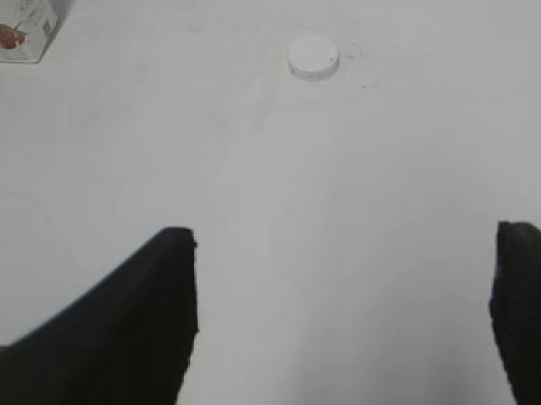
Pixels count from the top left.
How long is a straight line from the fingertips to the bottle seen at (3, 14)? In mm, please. Approx. 402 millimetres.
